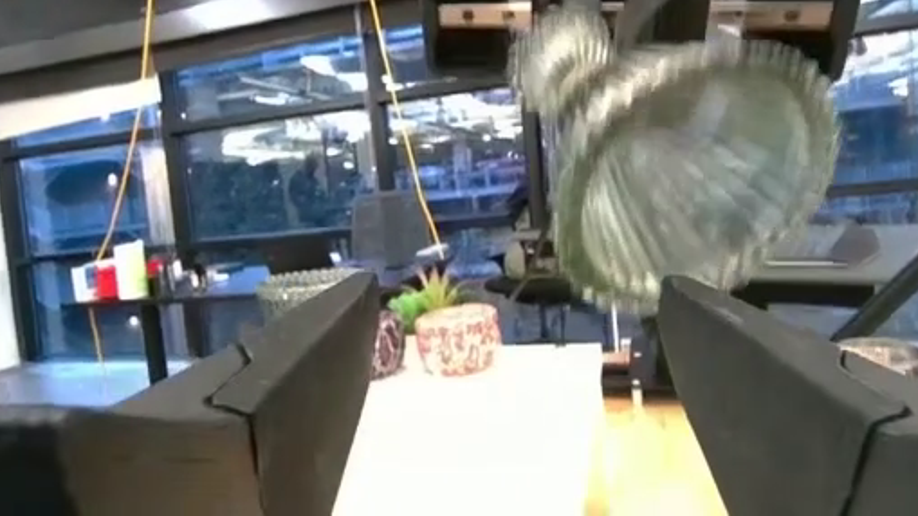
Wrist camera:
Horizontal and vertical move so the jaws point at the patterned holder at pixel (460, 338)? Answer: 1.3 centimetres left / 17.7 centimetres down
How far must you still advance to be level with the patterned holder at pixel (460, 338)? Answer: 25.5 centimetres
